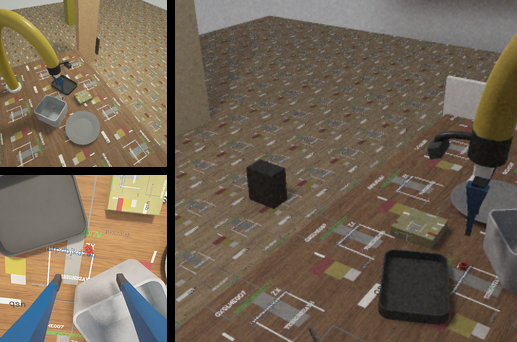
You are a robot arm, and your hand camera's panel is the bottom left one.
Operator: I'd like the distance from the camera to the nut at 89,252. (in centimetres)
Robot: Around 25.8 cm
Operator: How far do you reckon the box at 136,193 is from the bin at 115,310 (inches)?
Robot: Around 9.8 in
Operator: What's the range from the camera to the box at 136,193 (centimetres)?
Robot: Around 20.7 cm
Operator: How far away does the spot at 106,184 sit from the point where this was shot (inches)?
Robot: Around 8.8 in
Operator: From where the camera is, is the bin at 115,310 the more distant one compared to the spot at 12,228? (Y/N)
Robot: Y
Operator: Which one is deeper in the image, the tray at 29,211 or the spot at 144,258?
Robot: The spot at 144,258
